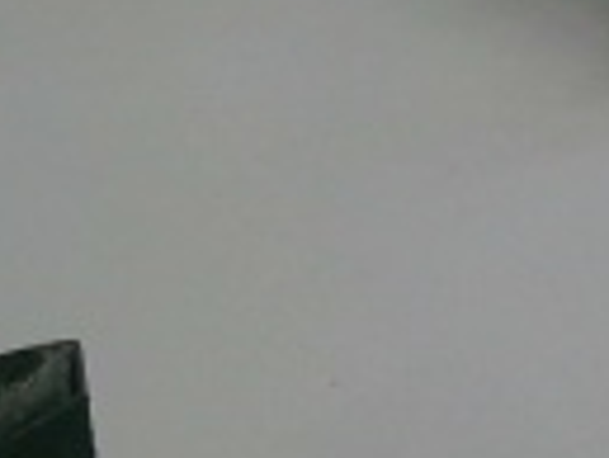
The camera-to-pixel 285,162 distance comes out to 11 inches.
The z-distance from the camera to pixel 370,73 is 13 inches.
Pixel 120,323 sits 9 inches from the camera.
